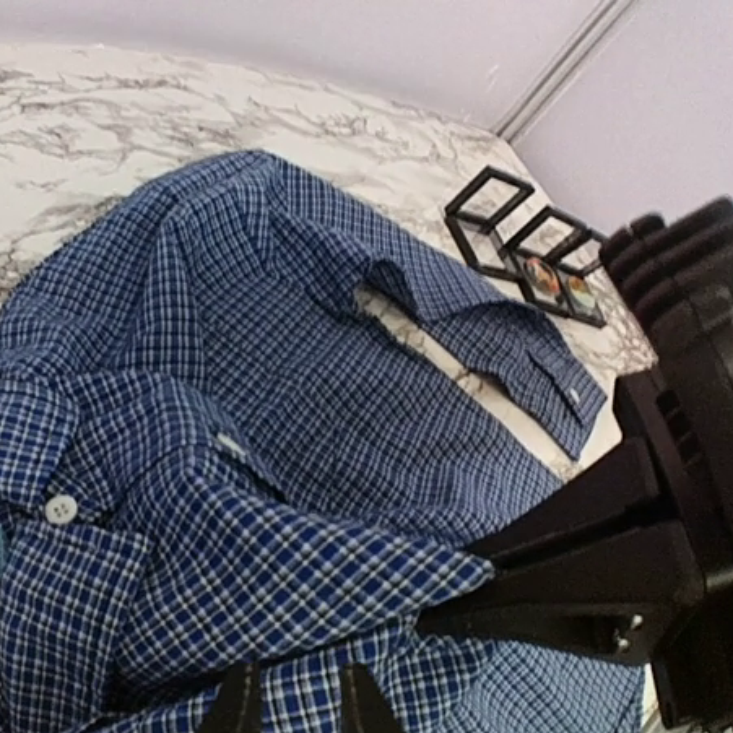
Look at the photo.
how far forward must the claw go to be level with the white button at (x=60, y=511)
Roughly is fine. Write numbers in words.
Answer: Nine centimetres.
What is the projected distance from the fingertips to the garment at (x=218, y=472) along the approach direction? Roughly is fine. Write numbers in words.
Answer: Eight centimetres.
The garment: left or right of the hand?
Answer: Left.
